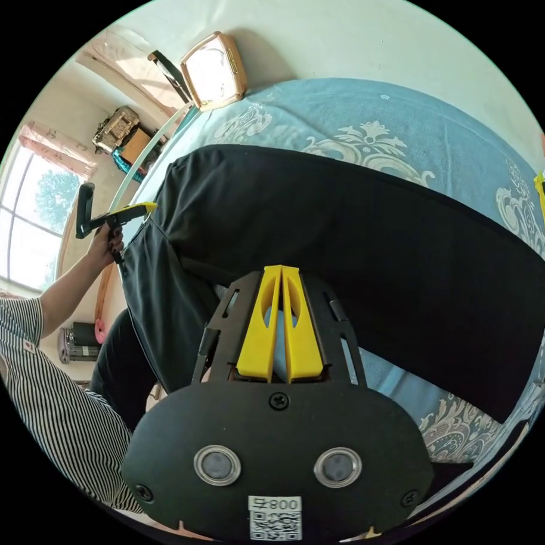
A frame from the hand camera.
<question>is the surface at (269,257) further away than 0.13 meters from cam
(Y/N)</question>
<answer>Y</answer>
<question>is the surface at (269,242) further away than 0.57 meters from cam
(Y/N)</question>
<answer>N</answer>
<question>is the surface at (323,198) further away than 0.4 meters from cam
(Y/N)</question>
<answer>N</answer>
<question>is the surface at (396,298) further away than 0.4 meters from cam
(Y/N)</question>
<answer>N</answer>
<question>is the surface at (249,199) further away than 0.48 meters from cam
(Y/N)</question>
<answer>N</answer>
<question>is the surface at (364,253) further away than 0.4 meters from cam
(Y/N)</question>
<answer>N</answer>
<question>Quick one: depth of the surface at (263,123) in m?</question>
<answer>0.369 meters</answer>
